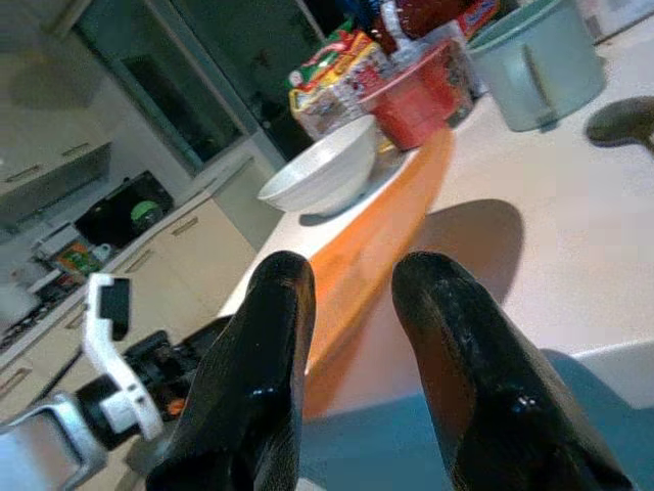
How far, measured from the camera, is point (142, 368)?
0.280m

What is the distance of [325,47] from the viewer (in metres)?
0.655

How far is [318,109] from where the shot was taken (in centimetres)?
58.2

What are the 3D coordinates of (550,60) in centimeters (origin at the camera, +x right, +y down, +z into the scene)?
(16.6, -13.3, 30.3)

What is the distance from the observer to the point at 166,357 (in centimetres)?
29.2

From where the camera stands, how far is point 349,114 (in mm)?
579

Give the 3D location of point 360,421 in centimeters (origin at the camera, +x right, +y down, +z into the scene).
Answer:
(1.6, 8.6, 19.2)

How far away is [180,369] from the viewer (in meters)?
0.292

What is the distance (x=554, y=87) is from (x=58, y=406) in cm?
40.5

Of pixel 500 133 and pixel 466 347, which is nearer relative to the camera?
pixel 466 347

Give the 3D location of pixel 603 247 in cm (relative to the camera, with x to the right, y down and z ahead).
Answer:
(12.8, 0.3, 18.9)

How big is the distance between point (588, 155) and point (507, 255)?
9.6 cm

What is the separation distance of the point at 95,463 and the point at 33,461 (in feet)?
0.102

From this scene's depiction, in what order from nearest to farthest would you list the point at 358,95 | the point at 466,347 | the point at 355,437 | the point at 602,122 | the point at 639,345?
the point at 466,347 → the point at 639,345 → the point at 355,437 → the point at 602,122 → the point at 358,95

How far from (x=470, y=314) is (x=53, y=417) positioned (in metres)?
0.270

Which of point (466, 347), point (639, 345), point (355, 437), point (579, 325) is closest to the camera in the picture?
point (466, 347)

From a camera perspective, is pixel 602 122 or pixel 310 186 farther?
pixel 310 186

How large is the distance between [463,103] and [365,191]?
152mm

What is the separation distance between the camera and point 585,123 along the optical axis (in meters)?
0.295

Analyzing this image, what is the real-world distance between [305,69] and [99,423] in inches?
23.12

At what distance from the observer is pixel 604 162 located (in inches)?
9.58

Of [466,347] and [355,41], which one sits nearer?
[466,347]

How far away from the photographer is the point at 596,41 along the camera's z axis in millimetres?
403
